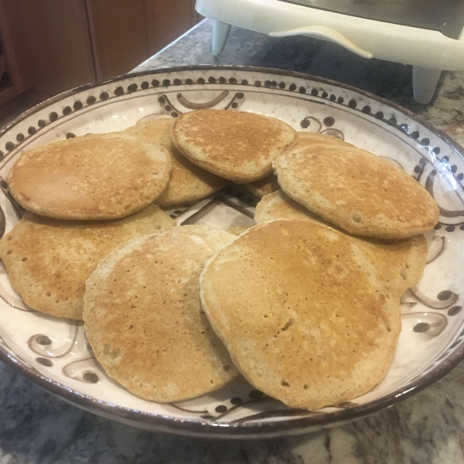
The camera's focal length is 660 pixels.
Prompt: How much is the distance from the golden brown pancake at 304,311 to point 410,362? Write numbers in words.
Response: eight centimetres

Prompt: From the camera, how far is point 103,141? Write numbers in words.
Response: fifty-six centimetres

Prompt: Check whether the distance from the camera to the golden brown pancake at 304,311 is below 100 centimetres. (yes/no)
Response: yes

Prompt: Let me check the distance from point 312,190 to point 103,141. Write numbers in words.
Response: nineteen centimetres

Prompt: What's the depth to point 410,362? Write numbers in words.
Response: forty-three centimetres

